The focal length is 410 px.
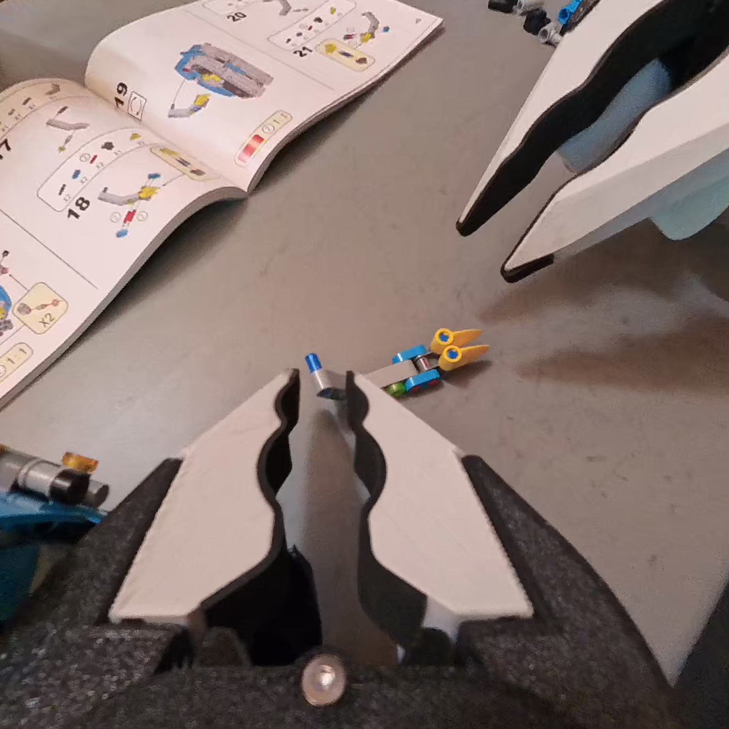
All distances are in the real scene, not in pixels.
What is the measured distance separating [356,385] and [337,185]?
145 mm

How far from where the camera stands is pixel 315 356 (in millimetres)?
157

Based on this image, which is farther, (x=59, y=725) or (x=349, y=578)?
(x=349, y=578)

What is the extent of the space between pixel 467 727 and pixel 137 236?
0.672ft

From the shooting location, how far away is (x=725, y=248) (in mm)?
229

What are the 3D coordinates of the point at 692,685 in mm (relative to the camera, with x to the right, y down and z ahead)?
(104, 103, 129)

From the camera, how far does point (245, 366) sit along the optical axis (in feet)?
0.579

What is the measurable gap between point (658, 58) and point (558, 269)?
8.0 centimetres

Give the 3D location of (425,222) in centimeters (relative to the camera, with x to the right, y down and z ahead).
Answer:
(2.9, -7.0, 22.2)

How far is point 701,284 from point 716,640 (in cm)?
15.7

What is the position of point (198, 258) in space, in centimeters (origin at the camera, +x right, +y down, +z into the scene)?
(-8.2, -5.0, 20.0)

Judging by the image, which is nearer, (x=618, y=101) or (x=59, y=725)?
(x=59, y=725)

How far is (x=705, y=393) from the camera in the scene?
19.0 centimetres

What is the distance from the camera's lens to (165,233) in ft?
0.613

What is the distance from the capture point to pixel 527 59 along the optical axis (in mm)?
288

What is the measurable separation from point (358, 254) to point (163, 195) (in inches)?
3.69

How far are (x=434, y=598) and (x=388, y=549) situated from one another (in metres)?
0.011

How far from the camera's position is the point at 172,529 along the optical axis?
70mm

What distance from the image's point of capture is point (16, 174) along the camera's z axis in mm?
195

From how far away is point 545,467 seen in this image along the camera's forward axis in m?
0.168
